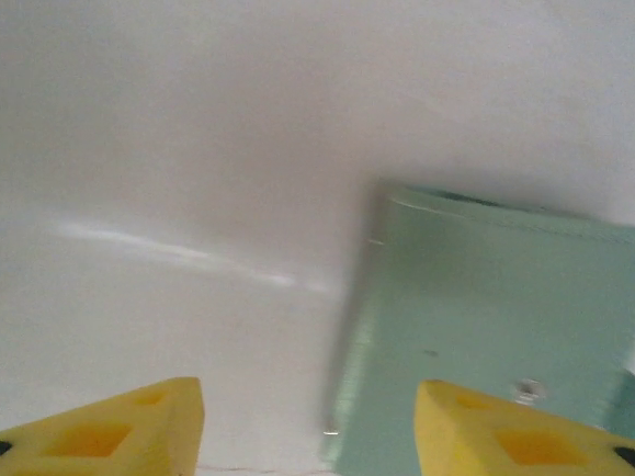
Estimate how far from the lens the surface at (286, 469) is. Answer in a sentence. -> The surface at (286, 469) sits 17.0 cm from the camera.
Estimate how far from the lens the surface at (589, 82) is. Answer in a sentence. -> The surface at (589, 82) sits 12.3 cm from the camera.
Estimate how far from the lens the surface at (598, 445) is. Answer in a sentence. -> The surface at (598, 445) sits 6.5 cm from the camera.
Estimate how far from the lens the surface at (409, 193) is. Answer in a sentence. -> The surface at (409, 193) sits 12.5 cm from the camera.
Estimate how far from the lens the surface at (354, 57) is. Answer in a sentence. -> The surface at (354, 57) sits 11.5 cm from the camera.
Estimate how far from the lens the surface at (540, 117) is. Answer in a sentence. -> The surface at (540, 117) sits 12.5 cm from the camera.
